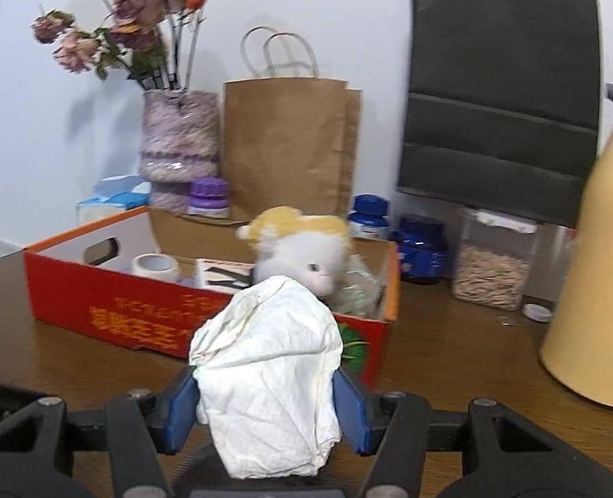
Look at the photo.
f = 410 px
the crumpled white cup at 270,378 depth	12.8 centimeters
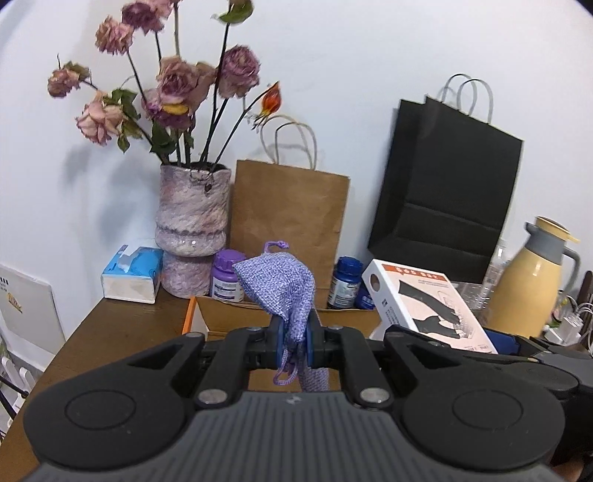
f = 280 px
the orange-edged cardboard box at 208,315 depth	39.5 centimeters
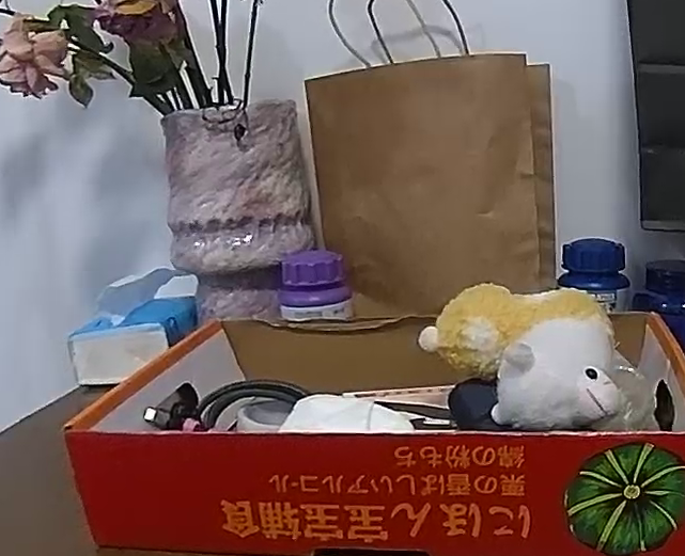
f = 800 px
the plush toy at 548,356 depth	38.1 centimeters
